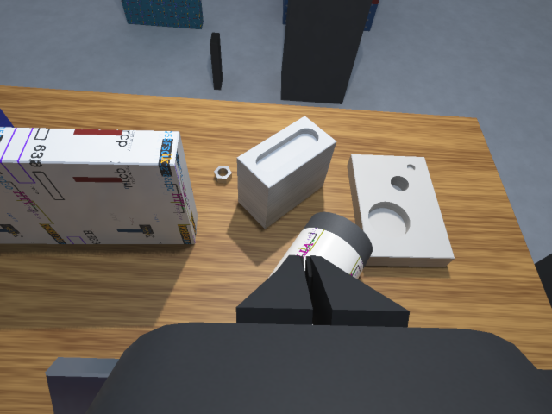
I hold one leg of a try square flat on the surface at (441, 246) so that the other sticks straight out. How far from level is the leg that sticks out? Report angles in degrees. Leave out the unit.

90

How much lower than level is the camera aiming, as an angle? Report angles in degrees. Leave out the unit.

57

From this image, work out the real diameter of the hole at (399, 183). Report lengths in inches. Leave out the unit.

0.6

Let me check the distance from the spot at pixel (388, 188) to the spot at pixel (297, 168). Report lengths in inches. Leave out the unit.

3.5

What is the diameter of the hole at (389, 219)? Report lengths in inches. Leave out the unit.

1.3

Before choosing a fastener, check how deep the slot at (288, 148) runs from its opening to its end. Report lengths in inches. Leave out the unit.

0.2

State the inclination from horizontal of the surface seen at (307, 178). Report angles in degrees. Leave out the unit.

90

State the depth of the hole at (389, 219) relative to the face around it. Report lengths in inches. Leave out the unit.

0.4

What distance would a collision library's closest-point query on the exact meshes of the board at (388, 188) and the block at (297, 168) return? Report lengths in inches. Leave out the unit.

0.9

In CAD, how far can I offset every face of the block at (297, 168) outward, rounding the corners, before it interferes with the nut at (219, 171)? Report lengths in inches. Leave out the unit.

0.8

